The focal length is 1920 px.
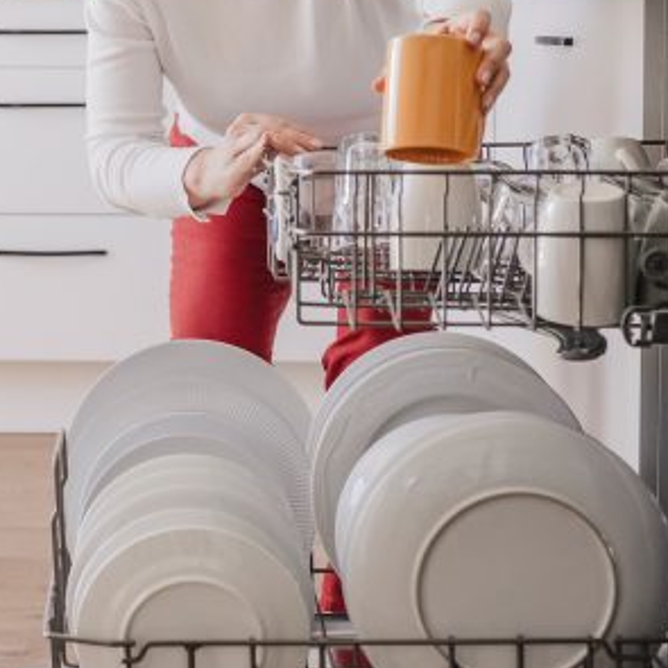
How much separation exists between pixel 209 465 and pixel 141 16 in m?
0.88

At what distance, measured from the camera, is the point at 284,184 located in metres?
1.61

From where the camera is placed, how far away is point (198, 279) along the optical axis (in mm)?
2319

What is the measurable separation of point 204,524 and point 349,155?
0.36 metres

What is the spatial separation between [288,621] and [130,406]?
0.43 m

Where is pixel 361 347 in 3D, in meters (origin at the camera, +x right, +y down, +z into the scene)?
(0.03, 0.02, 2.21)

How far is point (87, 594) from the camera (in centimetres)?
137

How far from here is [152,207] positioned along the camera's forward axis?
1995mm

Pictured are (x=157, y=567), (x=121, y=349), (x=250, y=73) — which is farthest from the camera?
(x=121, y=349)

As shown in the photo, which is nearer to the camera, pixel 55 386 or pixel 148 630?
pixel 148 630

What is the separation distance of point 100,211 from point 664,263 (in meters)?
2.58

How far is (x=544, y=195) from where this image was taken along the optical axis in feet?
4.77

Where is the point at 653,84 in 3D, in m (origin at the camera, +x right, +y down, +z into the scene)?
(0.33, -0.26, 2.03)

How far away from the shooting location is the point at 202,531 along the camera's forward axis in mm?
1379

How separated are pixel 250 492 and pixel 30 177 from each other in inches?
99.2

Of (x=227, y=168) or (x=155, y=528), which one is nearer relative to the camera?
(x=155, y=528)

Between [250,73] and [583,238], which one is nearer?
[583,238]

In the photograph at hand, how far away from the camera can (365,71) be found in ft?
7.44

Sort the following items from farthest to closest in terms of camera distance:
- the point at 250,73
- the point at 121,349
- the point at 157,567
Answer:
1. the point at 121,349
2. the point at 250,73
3. the point at 157,567

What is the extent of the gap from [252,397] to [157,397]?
3.5 inches

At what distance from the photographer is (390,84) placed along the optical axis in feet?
4.96

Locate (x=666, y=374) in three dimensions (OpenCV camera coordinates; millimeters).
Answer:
(325, 39, 1919)

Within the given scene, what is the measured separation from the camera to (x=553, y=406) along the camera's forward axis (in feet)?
5.48
